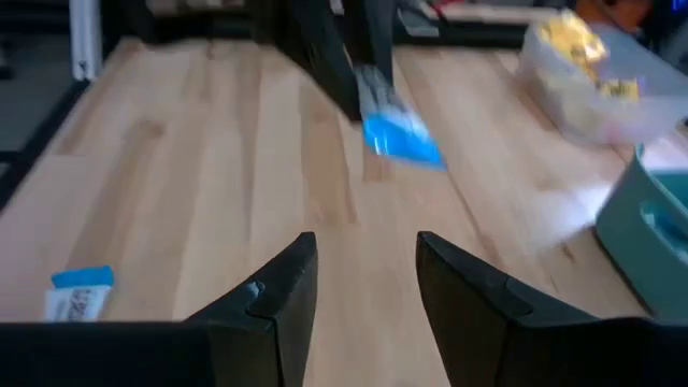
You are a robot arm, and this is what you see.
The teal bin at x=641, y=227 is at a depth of 25.0 cm.
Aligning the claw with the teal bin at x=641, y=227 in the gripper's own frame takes 20.4 cm to the right and 5.5 cm down.
